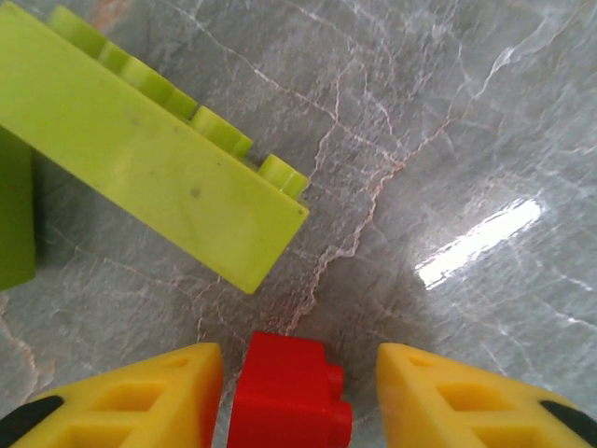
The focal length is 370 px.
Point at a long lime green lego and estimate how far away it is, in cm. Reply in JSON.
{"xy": [159, 159], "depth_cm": 6.5}
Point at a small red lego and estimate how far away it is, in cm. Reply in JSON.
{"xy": [284, 397], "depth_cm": 7.0}
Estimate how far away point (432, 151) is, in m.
0.094
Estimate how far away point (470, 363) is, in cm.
10.0
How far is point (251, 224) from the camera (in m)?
0.065
